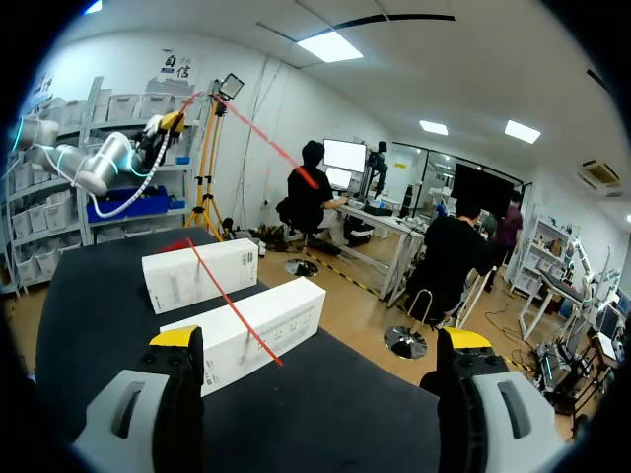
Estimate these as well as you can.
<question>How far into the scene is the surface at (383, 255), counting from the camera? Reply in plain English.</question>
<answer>That's 314 centimeters.</answer>
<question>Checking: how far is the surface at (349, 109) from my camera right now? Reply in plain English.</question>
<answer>I'd estimate 367 centimeters.</answer>
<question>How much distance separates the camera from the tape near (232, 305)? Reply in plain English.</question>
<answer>Roughly 28 centimeters.</answer>
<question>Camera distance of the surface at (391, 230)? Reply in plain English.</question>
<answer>About 172 centimeters.</answer>
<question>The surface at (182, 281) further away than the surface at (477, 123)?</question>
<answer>no</answer>
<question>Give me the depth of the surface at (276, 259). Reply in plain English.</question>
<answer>I'd estimate 232 centimeters.</answer>
